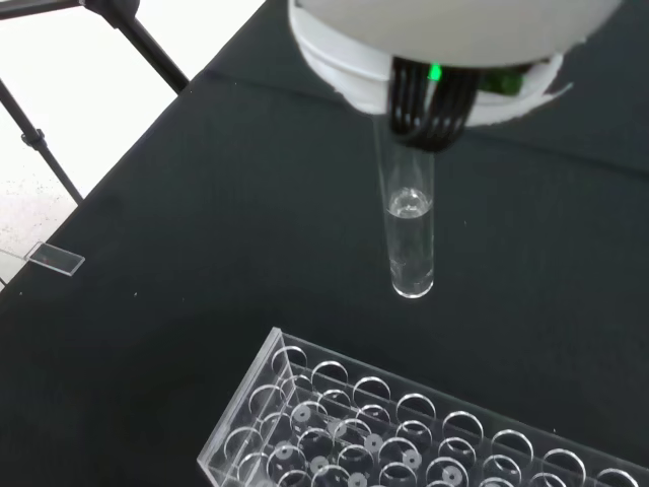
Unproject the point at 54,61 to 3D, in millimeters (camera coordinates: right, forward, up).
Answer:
(-763, 1747, 512)

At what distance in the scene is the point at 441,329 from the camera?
1.358ft

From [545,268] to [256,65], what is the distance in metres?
0.351

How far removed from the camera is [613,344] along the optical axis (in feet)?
1.299

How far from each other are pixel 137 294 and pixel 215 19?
155.8cm

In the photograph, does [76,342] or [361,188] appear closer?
[76,342]

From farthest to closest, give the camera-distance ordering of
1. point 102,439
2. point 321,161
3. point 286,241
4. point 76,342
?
1. point 321,161
2. point 286,241
3. point 76,342
4. point 102,439

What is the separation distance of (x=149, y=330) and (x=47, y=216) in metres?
1.489

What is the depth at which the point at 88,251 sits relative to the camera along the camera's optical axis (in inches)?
19.18

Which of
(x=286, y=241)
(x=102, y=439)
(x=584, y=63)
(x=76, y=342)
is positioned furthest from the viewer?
(x=584, y=63)

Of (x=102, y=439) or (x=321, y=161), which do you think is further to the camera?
(x=321, y=161)

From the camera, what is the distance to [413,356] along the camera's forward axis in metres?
0.403

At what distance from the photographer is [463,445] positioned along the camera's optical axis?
0.353m

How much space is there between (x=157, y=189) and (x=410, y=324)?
9.70 inches

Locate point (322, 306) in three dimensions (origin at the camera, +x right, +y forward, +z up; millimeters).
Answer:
(-3, 433, -44)

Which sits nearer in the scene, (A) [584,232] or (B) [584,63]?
(A) [584,232]

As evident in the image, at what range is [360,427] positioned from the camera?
0.367 meters

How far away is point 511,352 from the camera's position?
398 millimetres

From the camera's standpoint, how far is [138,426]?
39.1 cm

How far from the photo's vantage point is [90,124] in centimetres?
172.6

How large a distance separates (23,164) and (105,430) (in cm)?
154.9

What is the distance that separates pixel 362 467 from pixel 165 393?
0.137m

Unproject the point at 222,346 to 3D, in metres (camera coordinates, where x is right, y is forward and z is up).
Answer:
(-0.071, 0.421, -0.069)
